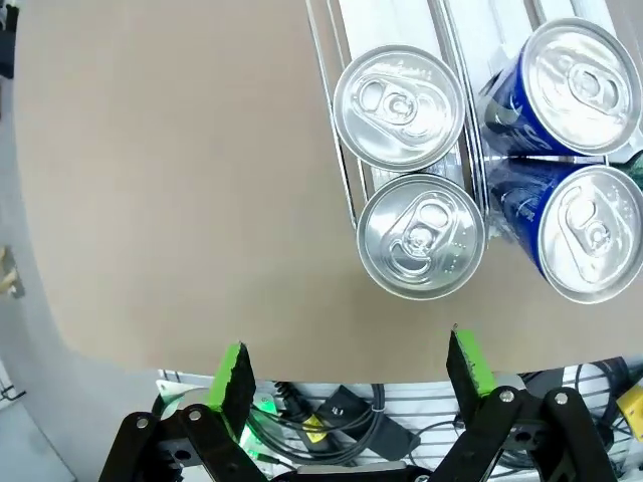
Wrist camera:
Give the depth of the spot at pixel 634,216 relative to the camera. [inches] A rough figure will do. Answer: 4
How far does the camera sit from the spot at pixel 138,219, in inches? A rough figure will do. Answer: 13
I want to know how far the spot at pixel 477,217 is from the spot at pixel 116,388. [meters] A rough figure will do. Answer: 2.27
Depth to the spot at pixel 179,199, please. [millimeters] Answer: 319
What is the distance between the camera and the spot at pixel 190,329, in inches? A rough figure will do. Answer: 14
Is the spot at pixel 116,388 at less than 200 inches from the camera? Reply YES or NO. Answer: YES.
